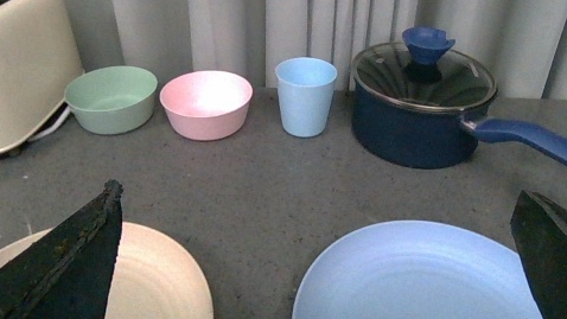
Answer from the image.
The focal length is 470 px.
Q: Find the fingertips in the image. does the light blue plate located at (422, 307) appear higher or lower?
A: lower
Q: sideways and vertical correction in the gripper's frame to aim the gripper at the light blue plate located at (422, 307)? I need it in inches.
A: 4.4 in to the right, 10.5 in down
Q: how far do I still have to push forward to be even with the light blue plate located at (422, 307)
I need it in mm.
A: 169 mm
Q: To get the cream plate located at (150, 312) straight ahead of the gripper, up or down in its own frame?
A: down
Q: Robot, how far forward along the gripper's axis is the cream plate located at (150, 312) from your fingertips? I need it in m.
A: 0.157 m
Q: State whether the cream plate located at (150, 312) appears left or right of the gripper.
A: left
